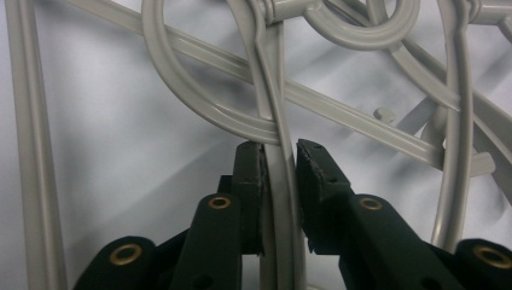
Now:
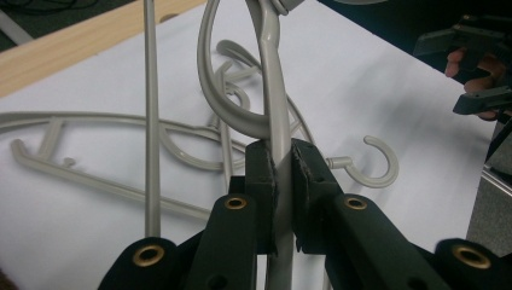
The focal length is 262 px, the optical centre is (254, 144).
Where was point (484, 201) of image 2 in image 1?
out of view
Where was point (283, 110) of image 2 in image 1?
moved
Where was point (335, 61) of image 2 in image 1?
out of view
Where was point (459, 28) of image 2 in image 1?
moved
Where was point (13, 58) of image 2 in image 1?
out of view
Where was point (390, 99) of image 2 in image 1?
out of view
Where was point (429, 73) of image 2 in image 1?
out of view
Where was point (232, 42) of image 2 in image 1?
out of view
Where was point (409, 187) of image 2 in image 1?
out of view
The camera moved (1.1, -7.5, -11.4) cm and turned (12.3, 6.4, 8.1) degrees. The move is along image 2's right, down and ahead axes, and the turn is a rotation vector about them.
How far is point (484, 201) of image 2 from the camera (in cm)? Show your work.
In image 1: out of view, so can't triangulate
Depth by eye ~ 119.1 cm
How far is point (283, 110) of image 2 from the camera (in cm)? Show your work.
In image 1: it moved, so can't triangulate
Depth by eye ~ 8.7 cm
